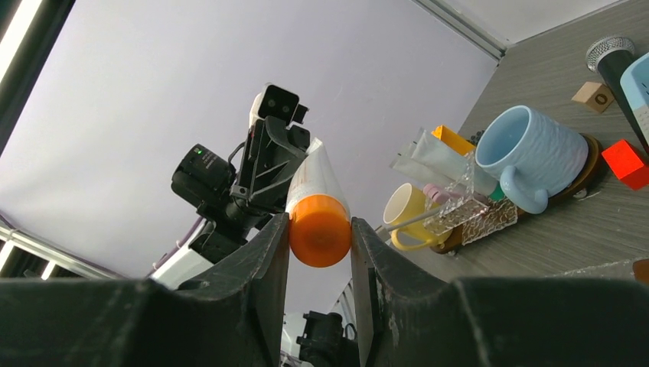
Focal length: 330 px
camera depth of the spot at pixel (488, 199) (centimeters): 48.6
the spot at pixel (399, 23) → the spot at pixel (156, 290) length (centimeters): 92.8
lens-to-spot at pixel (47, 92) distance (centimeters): 78.0
